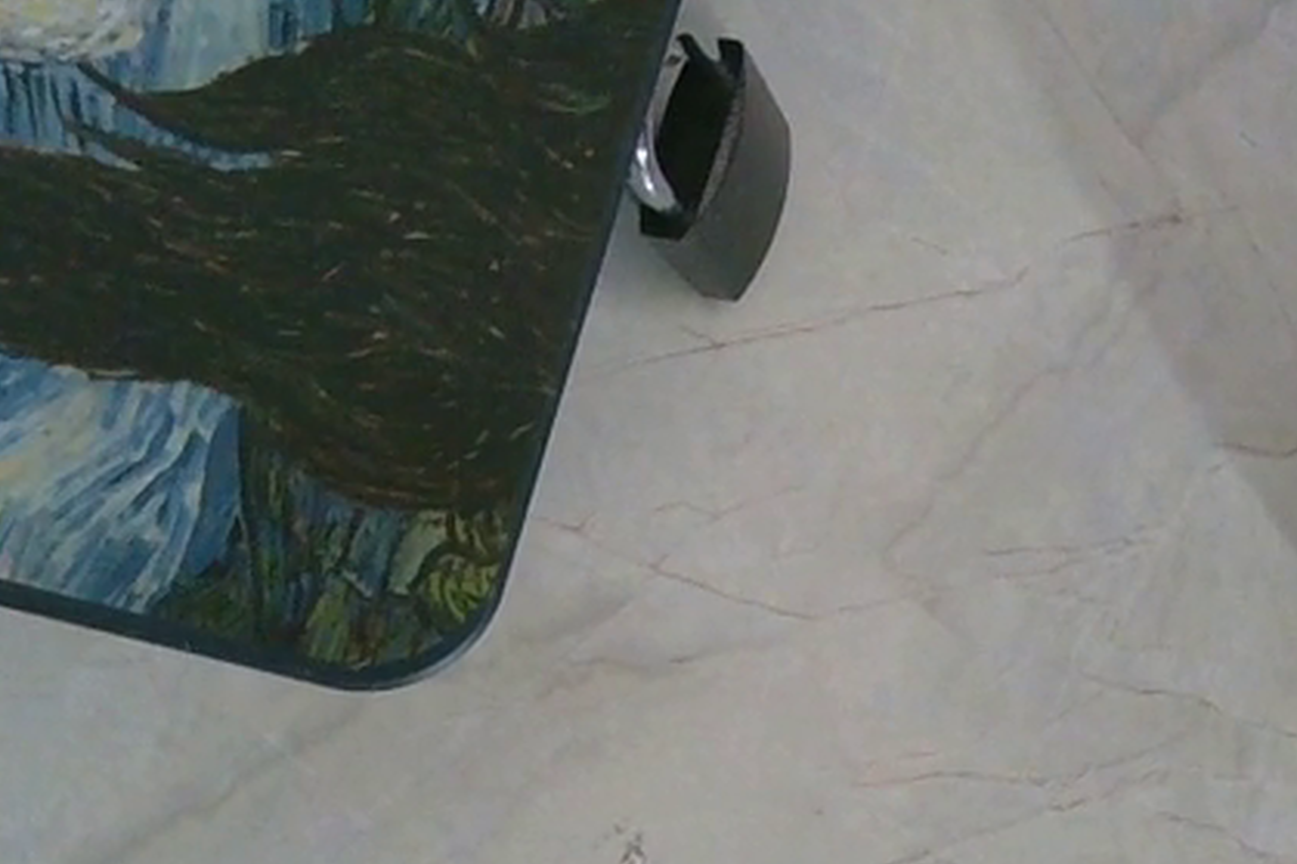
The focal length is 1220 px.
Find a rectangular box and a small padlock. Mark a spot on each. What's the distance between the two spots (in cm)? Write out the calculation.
Rectangular box: pixel (153, 227), depth ≈ 11.6 cm
Small padlock: pixel (716, 156), depth ≈ 17.8 cm
Offset in the image plane ≈ 6.1 cm
Depth offset = 17.8 - 11.6 = 6.2 cm
Total distance = sqrt(offset in the image plane^2 + depth offset^2) = sqrt(6.1^2 + 6.2^2) = 8.7 cm
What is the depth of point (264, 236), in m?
0.119
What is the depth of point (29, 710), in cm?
18.3
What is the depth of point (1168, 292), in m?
0.235
